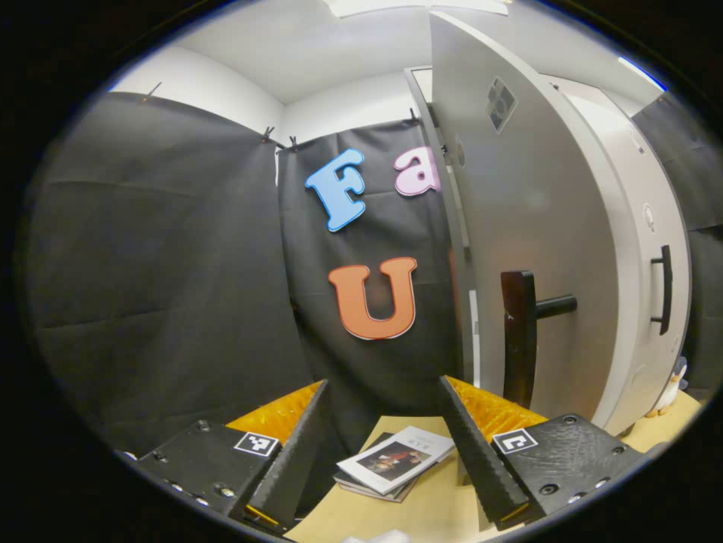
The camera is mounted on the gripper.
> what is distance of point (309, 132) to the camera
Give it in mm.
1239 mm
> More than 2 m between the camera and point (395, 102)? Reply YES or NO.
NO
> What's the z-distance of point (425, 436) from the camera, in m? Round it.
0.48 m
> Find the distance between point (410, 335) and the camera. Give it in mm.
783 mm
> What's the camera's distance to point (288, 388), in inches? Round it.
28 in
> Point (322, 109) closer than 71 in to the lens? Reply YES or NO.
YES
